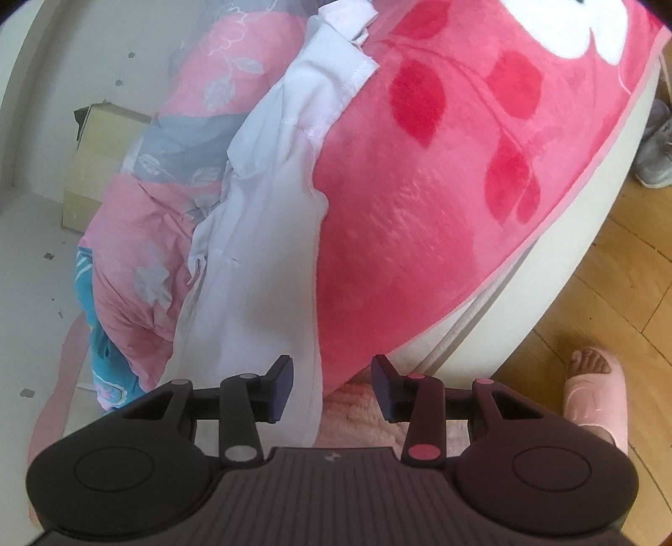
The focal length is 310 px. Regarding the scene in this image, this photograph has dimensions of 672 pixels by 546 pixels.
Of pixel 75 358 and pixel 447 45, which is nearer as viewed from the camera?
pixel 447 45

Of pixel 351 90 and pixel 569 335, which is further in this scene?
pixel 569 335

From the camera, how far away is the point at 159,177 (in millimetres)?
494

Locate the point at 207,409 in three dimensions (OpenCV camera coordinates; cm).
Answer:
(-3.9, 3.7, 8.7)

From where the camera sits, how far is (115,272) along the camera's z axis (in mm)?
557

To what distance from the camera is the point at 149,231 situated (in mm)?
549

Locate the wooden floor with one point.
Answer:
(609, 294)

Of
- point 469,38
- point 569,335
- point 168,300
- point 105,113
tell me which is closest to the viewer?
point 469,38

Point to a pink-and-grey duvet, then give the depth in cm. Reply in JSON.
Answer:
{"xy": [160, 181], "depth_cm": 50.0}

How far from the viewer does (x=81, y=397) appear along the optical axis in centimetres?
106.5

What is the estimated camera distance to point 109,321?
588 millimetres

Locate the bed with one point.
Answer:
[441,177]

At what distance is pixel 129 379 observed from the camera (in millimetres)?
637

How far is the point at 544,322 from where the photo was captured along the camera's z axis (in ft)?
1.66

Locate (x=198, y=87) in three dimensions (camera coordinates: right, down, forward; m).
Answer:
(-0.228, -0.344, 0.419)

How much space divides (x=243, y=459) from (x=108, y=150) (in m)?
2.58

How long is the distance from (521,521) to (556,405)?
58.8 cm

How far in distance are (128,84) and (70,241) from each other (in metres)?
1.36

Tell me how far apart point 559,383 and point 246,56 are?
793 mm

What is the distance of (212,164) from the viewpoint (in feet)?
1.68
